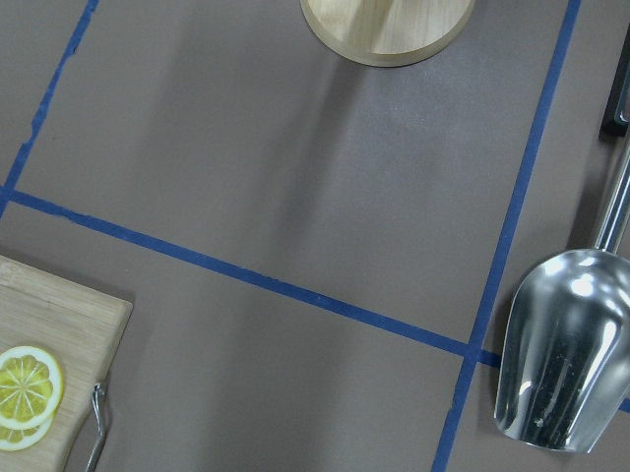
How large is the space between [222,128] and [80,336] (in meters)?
0.197

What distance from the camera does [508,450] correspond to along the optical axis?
0.334m

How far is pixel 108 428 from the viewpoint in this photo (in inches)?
13.66

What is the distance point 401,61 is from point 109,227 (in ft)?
0.906

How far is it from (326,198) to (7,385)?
0.907ft

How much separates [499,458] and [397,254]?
167 millimetres

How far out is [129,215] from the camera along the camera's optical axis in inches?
14.63

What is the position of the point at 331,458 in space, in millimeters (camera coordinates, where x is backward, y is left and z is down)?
(-338, -11, 167)

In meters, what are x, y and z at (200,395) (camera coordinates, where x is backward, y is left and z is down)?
(-0.348, 0.089, 0.124)

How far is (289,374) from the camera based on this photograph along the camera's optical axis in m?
0.348

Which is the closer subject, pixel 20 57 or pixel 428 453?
pixel 428 453

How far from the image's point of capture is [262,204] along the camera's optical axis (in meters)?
0.369

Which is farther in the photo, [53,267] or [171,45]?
[171,45]

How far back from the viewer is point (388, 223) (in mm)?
362

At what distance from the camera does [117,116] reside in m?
0.385

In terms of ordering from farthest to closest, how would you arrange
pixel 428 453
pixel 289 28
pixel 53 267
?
1. pixel 289 28
2. pixel 53 267
3. pixel 428 453

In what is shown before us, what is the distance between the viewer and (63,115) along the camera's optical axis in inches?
15.25

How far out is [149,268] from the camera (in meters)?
0.364

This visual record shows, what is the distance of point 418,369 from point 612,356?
0.430ft

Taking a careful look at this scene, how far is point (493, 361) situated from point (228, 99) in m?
0.298

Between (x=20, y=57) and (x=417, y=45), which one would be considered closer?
(x=417, y=45)

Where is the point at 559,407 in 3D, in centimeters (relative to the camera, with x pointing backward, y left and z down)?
(-31.4, -16.8, 12.0)

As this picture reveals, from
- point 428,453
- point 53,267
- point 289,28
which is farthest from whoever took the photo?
point 289,28
